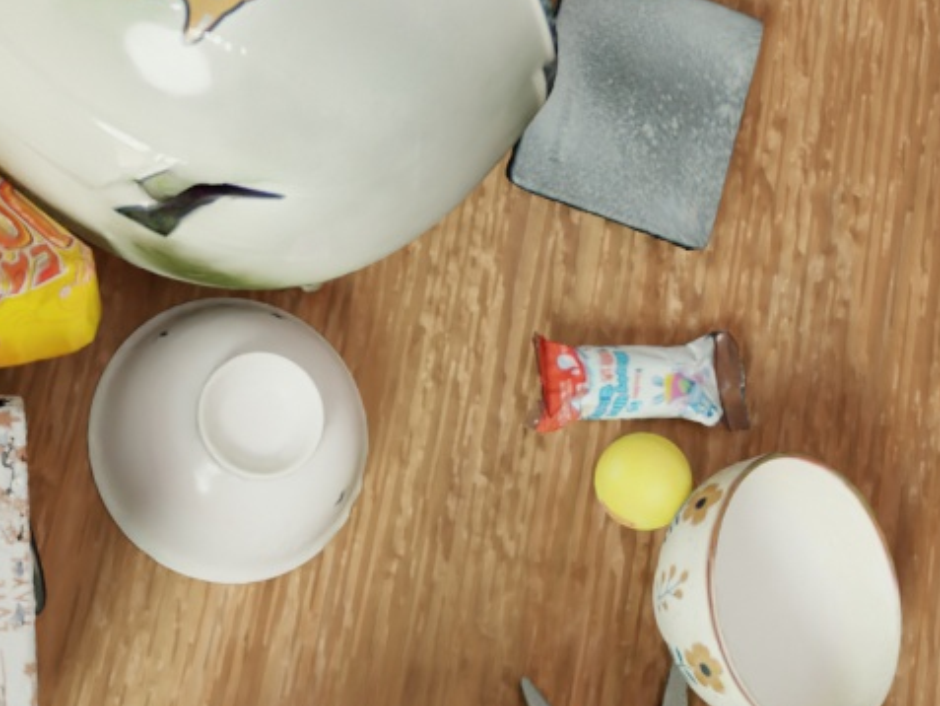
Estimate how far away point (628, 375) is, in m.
0.768
